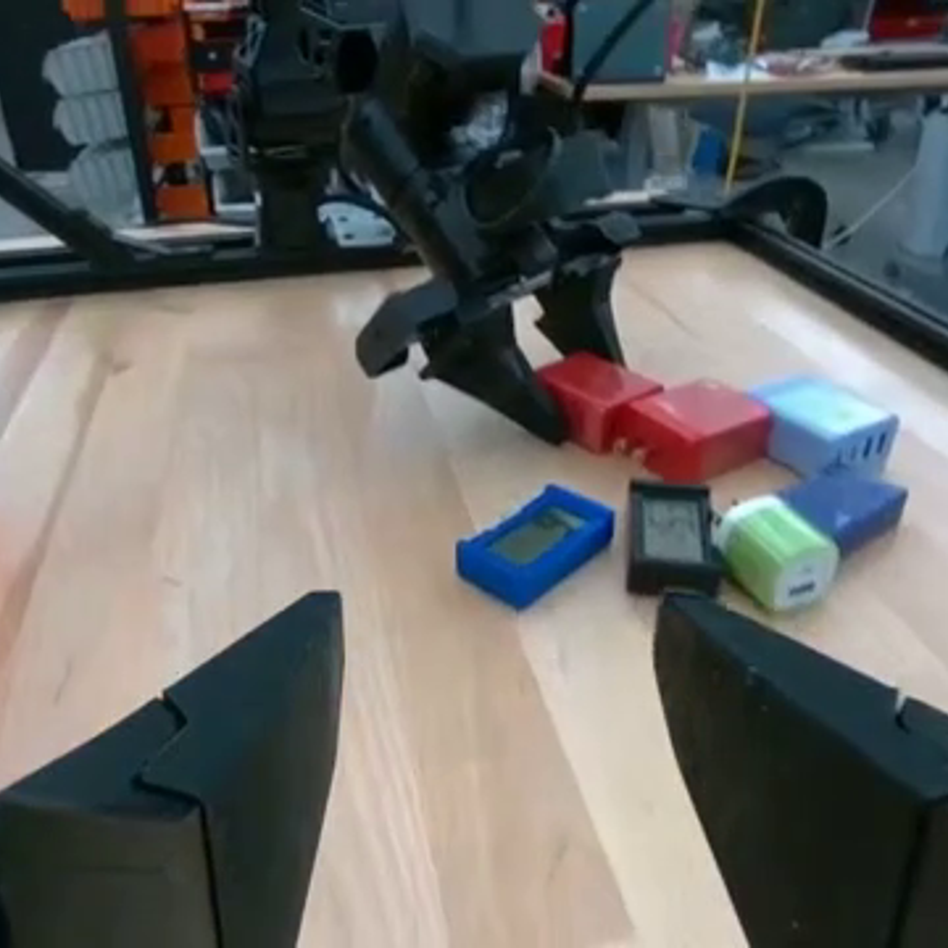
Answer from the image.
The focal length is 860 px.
Operator: Looking at the red block at 693,425, how wide is it?
Robot: 0.062 meters
Operator: From the camera, how far is the blue block at 836,433?
Robot: It's 0.379 meters away.
Operator: Estimate how far from the lens the red block at 693,425 is.
Robot: Around 0.390 meters.
